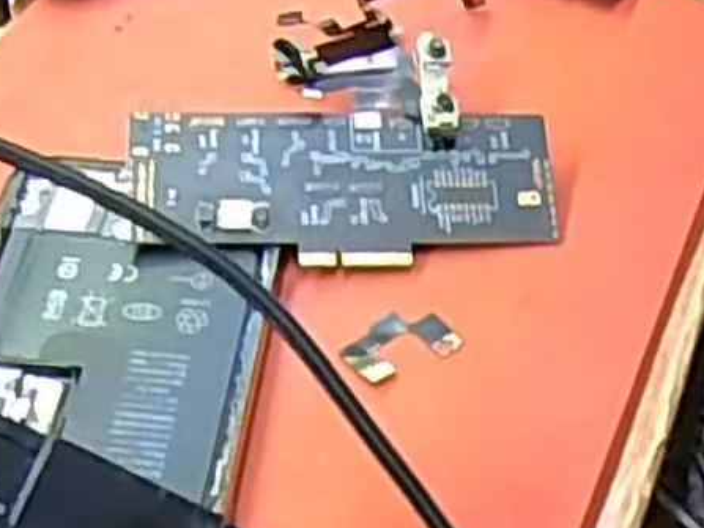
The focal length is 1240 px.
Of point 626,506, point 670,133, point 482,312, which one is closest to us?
point 626,506

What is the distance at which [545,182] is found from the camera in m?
0.293

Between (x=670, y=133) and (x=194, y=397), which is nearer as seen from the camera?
(x=194, y=397)

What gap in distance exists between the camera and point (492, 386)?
0.263 m

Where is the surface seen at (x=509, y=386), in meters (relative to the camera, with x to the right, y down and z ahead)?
(0.033, 0.026, 0.263)

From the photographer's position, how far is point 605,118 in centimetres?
32.4

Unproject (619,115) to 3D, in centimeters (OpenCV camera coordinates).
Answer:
(7.0, -3.9, 32.5)

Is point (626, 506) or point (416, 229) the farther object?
point (416, 229)

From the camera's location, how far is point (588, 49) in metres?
0.338

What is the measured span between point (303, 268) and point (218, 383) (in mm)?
37

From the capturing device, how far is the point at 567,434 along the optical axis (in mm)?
253

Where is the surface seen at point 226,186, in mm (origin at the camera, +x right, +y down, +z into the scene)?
(-29, -18, 286)

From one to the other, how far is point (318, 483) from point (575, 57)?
15.0cm

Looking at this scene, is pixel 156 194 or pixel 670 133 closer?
pixel 156 194

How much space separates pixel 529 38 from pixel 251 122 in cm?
9.3

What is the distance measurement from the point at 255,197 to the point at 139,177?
0.027 metres

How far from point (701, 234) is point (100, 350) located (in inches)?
5.63

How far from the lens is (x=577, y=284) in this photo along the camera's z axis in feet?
0.921

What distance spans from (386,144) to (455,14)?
67 millimetres

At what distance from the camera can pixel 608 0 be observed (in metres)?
0.345

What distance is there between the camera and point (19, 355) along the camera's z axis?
0.868 ft

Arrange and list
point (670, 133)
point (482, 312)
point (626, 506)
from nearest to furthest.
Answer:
point (626, 506), point (482, 312), point (670, 133)

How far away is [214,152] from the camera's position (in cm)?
28.9
